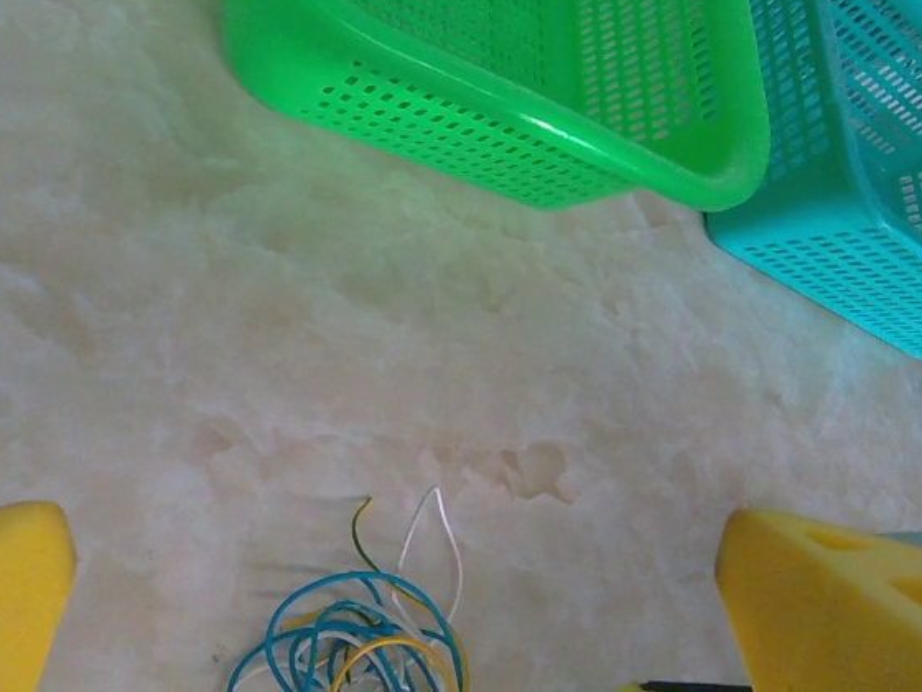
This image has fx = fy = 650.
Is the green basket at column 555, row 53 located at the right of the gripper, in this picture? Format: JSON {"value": true}
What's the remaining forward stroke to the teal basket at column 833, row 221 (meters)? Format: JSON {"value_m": 0.27}
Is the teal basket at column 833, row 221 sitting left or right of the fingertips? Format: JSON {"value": "right"}
